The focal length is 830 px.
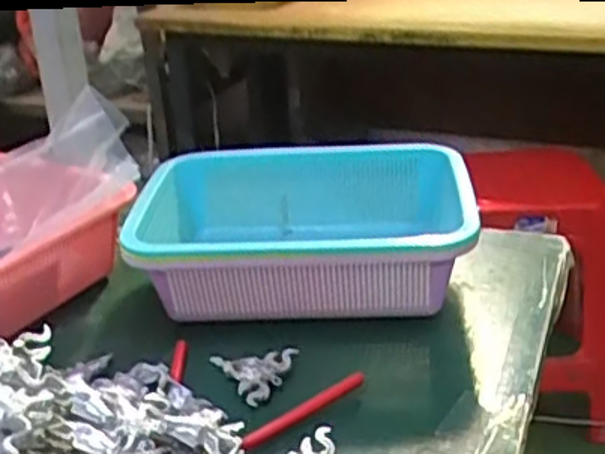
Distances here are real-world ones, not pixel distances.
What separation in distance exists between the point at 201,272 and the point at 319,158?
0.569ft

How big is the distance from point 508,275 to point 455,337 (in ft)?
0.37

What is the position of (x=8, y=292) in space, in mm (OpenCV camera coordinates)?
(-217, 48, 612)

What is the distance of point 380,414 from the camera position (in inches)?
21.66

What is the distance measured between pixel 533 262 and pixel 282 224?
214 mm

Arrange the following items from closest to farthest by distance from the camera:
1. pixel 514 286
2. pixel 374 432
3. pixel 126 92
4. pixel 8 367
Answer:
pixel 8 367 → pixel 374 432 → pixel 514 286 → pixel 126 92

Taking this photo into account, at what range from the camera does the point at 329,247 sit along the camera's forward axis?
0.57m

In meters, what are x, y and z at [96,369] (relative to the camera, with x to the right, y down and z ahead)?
(-0.144, 0.100, 0.584)

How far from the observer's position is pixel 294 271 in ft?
1.94

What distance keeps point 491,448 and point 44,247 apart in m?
0.35

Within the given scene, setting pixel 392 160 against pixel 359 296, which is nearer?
pixel 359 296

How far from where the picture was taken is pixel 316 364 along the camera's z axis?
58.1cm

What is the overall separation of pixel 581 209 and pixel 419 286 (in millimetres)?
810

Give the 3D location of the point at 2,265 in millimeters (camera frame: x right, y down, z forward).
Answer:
(-219, 28, 606)

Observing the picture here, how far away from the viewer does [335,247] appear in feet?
1.89

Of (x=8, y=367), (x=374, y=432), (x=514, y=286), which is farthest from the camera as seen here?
(x=514, y=286)

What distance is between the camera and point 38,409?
15.72 inches

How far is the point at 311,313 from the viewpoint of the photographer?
0.63m

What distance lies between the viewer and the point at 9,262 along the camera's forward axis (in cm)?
61.0

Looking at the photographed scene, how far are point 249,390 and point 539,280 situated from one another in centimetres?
26.4

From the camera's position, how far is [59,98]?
28.21 inches

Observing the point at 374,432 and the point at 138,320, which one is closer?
the point at 374,432

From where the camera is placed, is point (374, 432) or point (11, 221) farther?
point (11, 221)
